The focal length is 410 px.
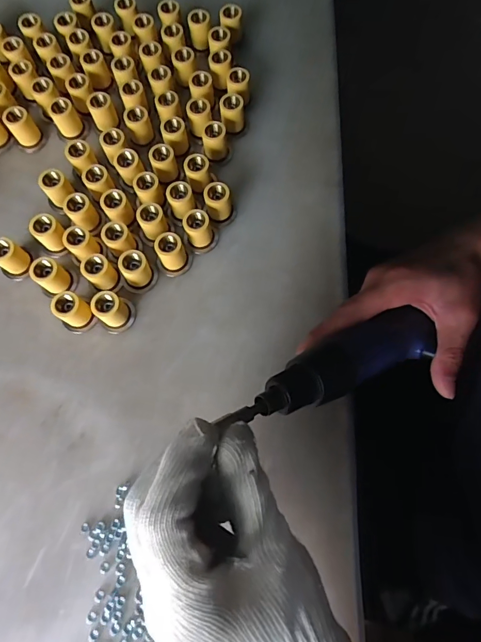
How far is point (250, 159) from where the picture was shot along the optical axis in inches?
15.15

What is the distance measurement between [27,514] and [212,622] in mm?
201

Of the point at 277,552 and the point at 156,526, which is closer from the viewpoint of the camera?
the point at 156,526

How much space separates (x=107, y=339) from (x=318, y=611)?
0.789 ft

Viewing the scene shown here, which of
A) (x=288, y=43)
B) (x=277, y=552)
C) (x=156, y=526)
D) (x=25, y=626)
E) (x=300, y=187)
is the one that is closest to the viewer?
(x=156, y=526)

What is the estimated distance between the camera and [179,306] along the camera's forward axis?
345mm

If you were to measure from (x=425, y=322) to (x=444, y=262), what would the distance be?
4.6 centimetres

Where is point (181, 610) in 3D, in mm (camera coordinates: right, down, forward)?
(-24, 118, 173)

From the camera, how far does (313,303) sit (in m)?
0.35

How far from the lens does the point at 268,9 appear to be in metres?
0.44

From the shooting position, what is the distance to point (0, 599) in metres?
0.29

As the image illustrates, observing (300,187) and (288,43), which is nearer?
(300,187)

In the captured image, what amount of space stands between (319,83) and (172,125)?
0.563 ft

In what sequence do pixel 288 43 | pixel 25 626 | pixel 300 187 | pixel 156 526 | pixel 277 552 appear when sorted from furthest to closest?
1. pixel 288 43
2. pixel 300 187
3. pixel 25 626
4. pixel 277 552
5. pixel 156 526

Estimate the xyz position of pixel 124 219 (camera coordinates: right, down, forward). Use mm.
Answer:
(-101, -88, 351)

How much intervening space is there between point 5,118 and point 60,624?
1.345 ft

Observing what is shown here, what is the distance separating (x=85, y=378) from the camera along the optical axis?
33.3 cm

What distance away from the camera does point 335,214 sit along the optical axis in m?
0.38

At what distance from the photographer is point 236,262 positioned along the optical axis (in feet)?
1.17

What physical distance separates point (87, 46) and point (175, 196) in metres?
0.20

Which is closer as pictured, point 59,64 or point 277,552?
point 277,552

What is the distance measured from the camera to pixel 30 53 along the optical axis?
15.84 inches

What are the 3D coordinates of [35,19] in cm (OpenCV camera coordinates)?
(-20.3, -29.9, 39.3)
